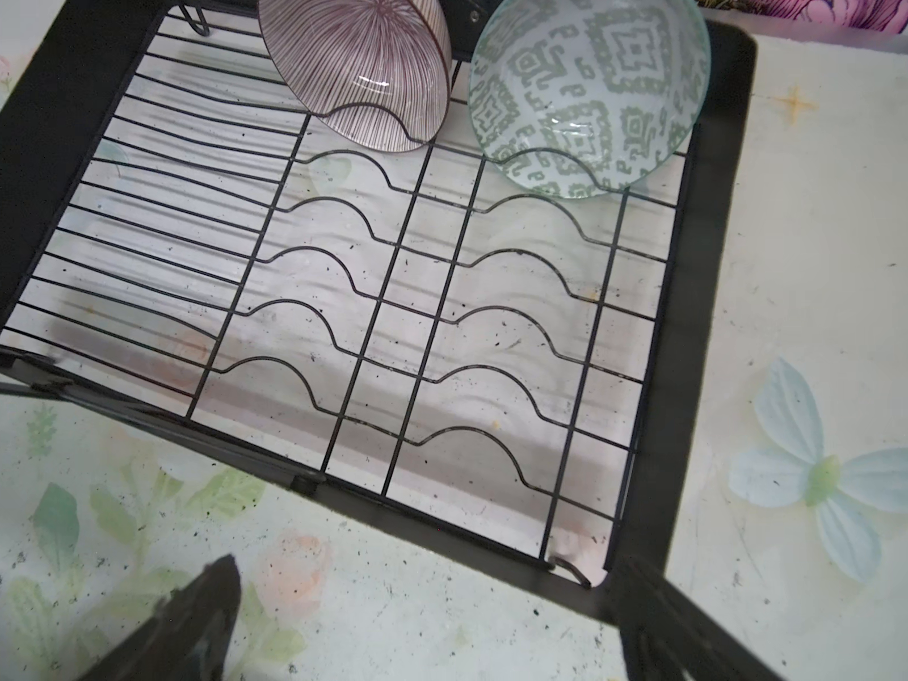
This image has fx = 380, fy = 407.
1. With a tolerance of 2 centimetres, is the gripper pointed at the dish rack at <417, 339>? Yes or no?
yes
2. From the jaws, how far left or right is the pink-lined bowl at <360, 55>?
left by 4.0 centimetres
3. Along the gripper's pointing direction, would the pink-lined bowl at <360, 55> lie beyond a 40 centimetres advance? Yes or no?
no
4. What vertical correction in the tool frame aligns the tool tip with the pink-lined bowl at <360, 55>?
up by 14.3 centimetres
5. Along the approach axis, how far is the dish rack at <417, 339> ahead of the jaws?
15.8 centimetres
